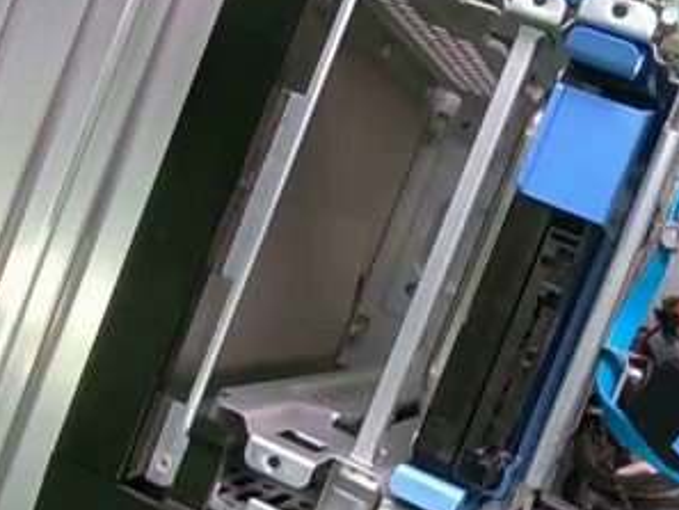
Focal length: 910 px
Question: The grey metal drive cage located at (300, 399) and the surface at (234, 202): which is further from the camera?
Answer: the grey metal drive cage located at (300, 399)

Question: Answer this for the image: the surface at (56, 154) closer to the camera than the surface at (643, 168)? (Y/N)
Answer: N

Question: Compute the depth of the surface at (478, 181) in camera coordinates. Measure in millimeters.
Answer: 206 millimetres

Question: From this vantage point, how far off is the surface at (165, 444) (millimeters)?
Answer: 215 millimetres

